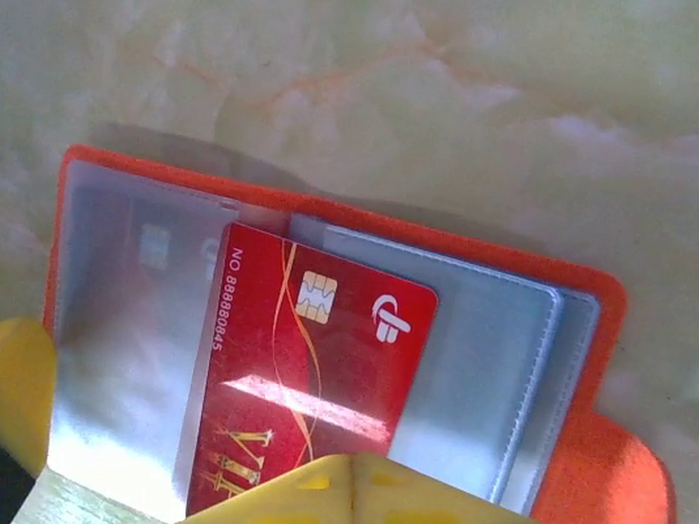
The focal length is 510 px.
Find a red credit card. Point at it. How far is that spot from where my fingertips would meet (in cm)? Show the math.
Where the fingertips would meet: pixel (351, 479), depth ≈ 9.3 cm
Red credit card: pixel (319, 335), depth ≈ 12.3 cm
Forward = object depth - fingertip depth = 12.3 - 9.3 = 3.0 cm
Right of the fingertips ≈ -0.7 cm
Down from the fingertips ≈ -2.3 cm
Total distance = √(forward² + right² + down²) = √(3.0² + (-0.7)² + (-2.3)²) = 3.8 cm
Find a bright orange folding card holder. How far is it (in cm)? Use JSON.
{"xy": [606, 498], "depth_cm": 11.0}
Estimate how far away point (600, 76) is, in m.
0.10
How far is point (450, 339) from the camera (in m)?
0.11
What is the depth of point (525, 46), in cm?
10.6
